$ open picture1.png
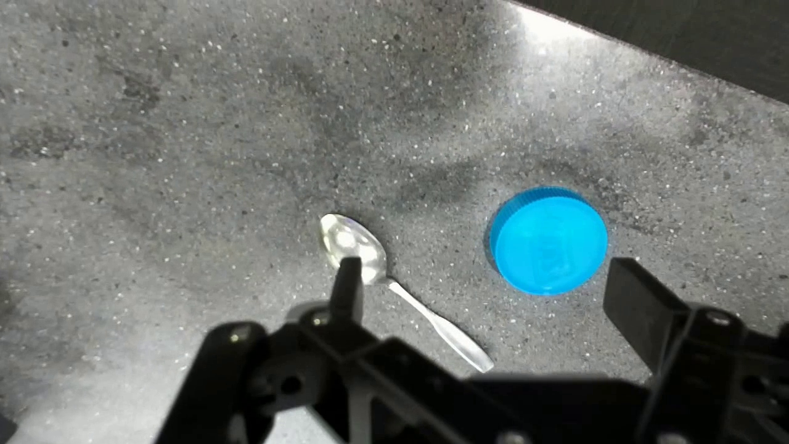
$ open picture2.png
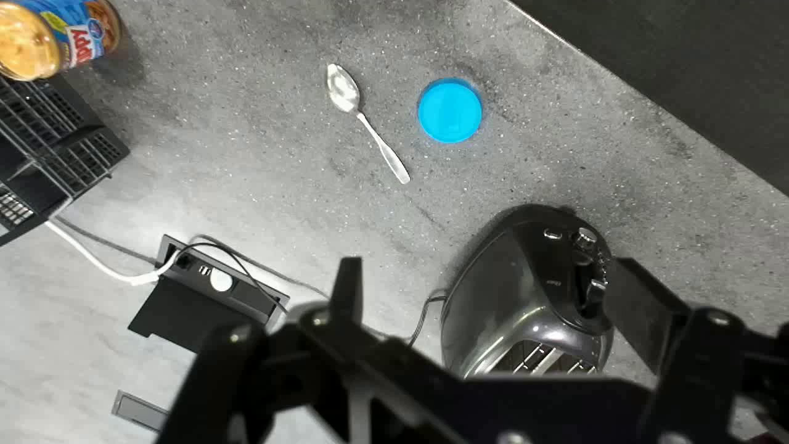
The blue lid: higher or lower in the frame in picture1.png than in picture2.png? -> Lower.
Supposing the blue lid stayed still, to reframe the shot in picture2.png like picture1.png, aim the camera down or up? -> Up.
